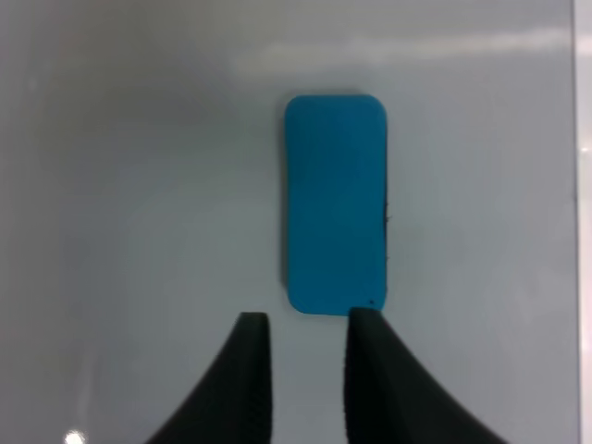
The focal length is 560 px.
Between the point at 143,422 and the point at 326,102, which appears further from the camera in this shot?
the point at 143,422

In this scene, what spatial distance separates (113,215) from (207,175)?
0.060m

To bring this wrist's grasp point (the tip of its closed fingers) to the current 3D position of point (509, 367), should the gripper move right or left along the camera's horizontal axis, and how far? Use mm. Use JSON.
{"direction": "right", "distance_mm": 37}

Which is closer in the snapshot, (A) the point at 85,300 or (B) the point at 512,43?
(B) the point at 512,43

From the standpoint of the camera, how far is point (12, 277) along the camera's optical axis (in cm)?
33.2

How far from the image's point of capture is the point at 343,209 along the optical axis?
0.947 feet

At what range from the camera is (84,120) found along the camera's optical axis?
31.9cm

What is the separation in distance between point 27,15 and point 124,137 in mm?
87

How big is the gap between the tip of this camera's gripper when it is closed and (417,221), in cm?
18.6

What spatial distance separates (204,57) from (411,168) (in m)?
0.126

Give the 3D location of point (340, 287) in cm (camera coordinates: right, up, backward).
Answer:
(2.2, -3.3, -29.2)

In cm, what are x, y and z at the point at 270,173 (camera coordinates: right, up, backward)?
(-1.5, 2.7, -30.5)

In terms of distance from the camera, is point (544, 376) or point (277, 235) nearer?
point (544, 376)

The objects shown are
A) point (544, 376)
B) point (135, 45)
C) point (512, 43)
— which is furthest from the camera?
point (135, 45)

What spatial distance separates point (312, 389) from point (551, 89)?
19.8 centimetres

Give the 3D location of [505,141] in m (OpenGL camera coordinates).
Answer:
(0.104, 0.041, -0.284)

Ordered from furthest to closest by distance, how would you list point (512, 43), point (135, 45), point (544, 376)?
1. point (135, 45)
2. point (512, 43)
3. point (544, 376)

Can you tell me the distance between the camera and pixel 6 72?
0.322 m

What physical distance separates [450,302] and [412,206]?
5.3cm

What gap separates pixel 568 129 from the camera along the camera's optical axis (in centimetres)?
27.8

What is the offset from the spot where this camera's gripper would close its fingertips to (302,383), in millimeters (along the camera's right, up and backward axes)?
(0, -59, -191)

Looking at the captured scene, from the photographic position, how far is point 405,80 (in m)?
0.290

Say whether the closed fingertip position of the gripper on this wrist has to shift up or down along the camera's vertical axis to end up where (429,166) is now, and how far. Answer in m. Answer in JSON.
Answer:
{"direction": "up", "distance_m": 0.059}

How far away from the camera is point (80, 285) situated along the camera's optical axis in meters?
0.326

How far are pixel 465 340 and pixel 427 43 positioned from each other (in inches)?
6.05

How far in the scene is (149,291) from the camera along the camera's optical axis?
0.321 metres

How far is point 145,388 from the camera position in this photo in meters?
0.326
